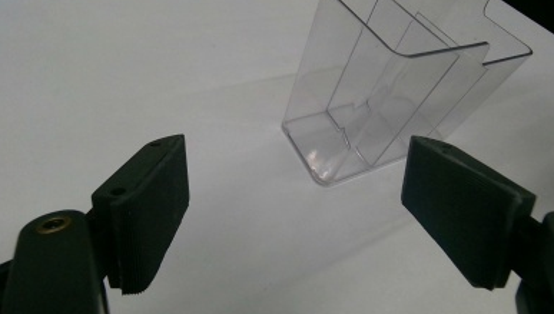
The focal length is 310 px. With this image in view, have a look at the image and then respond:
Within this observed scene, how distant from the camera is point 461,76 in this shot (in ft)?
0.53

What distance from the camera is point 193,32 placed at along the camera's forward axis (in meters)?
0.27

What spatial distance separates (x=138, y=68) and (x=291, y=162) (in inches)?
5.41

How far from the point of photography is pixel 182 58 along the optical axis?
0.25 m

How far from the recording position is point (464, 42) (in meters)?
0.21

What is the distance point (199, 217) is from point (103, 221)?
10.8cm

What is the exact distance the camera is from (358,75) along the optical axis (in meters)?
0.14

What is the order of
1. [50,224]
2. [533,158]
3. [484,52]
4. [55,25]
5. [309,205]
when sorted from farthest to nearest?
[533,158]
[55,25]
[309,205]
[484,52]
[50,224]

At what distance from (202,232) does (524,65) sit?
0.42 m

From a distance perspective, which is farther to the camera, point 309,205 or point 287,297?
point 309,205

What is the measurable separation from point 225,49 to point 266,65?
3.9 cm

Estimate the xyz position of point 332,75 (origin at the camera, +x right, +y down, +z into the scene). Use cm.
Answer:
(2.9, -4.3, 16.2)

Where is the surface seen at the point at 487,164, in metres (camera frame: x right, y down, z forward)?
(0.170, 0.006, 0.250)

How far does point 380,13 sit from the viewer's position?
18.3 centimetres

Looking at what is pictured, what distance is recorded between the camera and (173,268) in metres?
0.16

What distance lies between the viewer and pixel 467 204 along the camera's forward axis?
8.1cm

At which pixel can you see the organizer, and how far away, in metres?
[394,88], 0.138 metres

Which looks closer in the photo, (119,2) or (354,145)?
(354,145)
